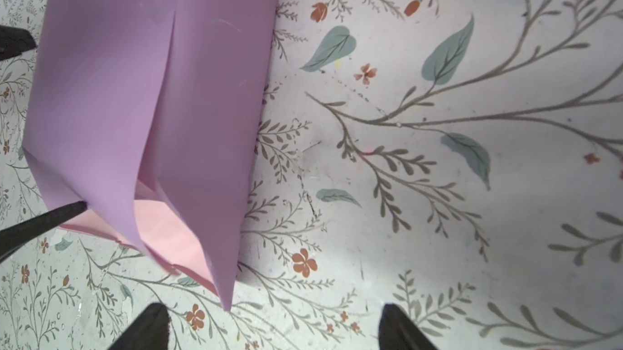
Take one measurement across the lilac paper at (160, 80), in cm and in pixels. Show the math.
Real span ≈ 13.6 cm
Endpoints: (37, 61), (260, 96)
Span in pixels = √((260 − 37)² + (96 − 61)²) = 226 px
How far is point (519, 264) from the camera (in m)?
0.124
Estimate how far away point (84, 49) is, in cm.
16.3
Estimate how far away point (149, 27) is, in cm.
14.1
